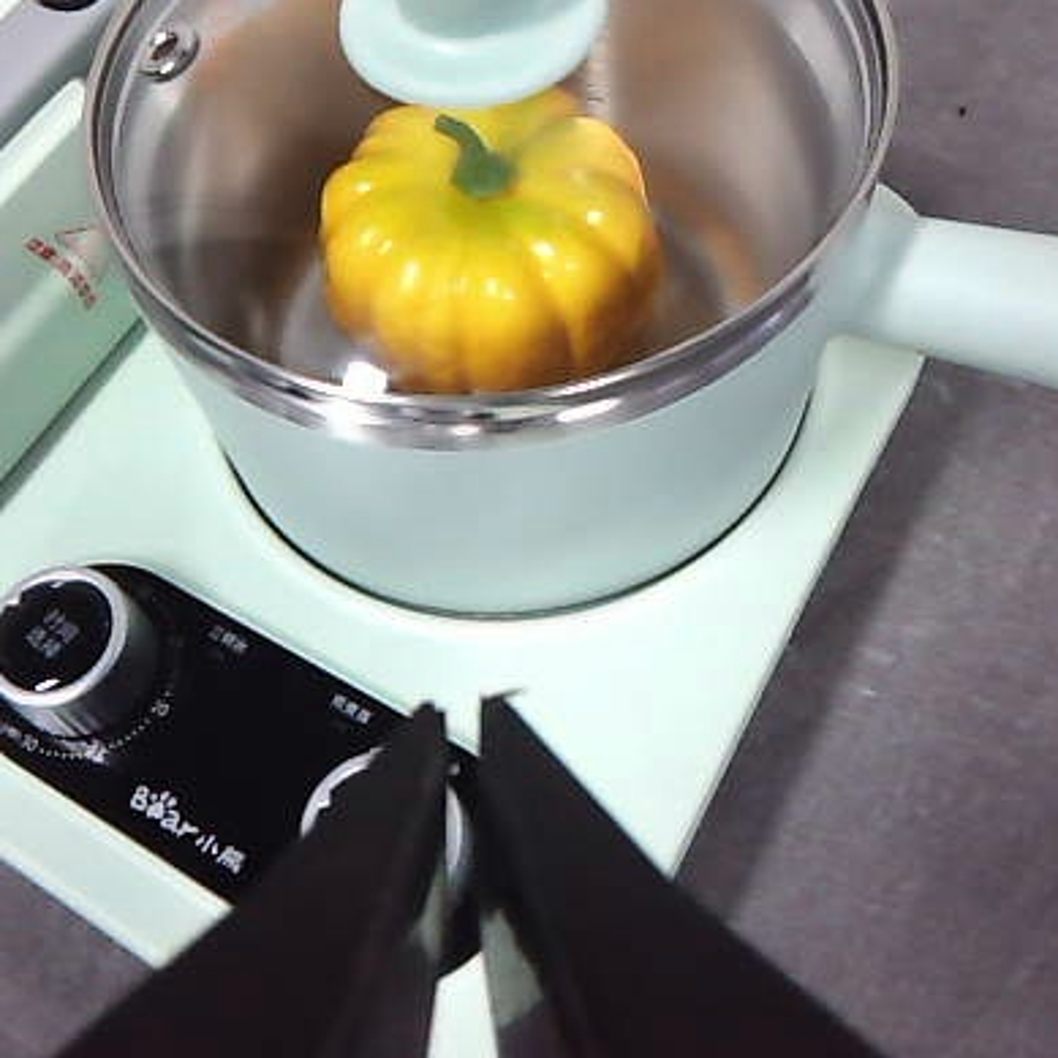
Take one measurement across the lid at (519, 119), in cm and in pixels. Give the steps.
True span ≈ 15.0 cm
Edge pixels: (100, 186), (889, 60)
Span in pixels = √((889 − 100)² + (186 − 60)²) = 799 px
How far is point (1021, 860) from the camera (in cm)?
29.2
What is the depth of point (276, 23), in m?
0.28
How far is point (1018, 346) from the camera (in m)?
0.24
